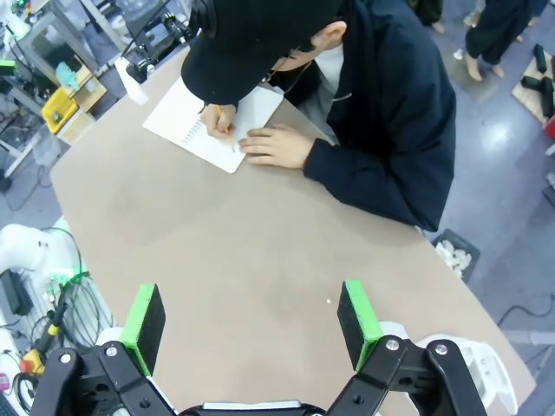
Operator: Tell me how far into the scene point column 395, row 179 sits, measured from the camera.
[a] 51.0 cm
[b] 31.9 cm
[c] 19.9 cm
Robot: a
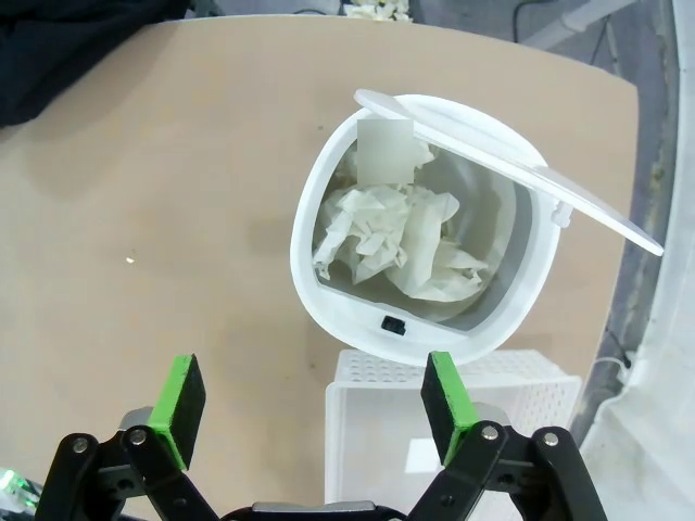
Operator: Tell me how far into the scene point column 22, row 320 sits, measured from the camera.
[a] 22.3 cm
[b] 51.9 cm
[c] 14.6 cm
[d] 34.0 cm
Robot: d
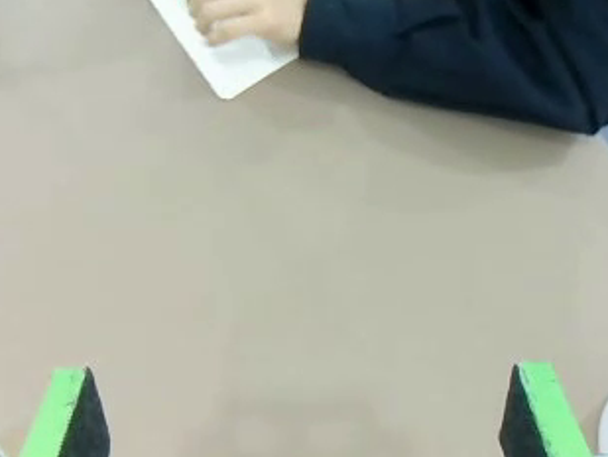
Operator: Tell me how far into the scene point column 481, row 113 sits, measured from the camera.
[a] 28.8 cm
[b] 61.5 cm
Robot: b
